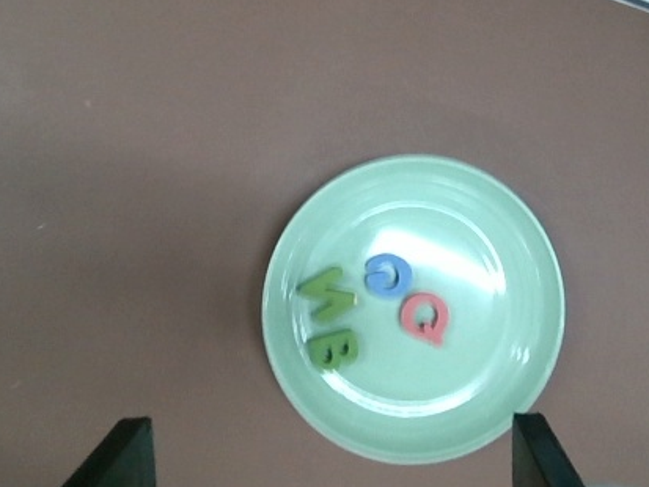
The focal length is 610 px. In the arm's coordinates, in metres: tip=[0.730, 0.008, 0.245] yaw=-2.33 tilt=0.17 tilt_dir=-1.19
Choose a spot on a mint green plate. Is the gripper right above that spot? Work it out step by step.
Mint green plate: at (398, 388)
Where the gripper would land: (328, 308)
Gap right in the image: about 0.047 m
Gap up in the image: about -0.055 m
Image right, in the arm's axes = (cos(yaw), sin(yaw)) = (cos(-2.33), sin(-2.33)) = (-0.688, -0.725)
Image up, in the arm's axes = (-sin(yaw), cos(yaw)) = (0.725, -0.688)
Move = gap right * image right + gap up * image up = 0.047 * (-0.688, -0.725) + (-0.055) * (0.725, -0.688) = (-0.072, 0.004) m
New position = tip + move = (0.730, 0.008) + (-0.072, 0.004) = (0.658, 0.012) m
Length of the move = sqrt((-0.072)^2 + 0.004^2) = 0.072 m
Lined up (within 0.02 m)? 0.072 >= 0.02, so no
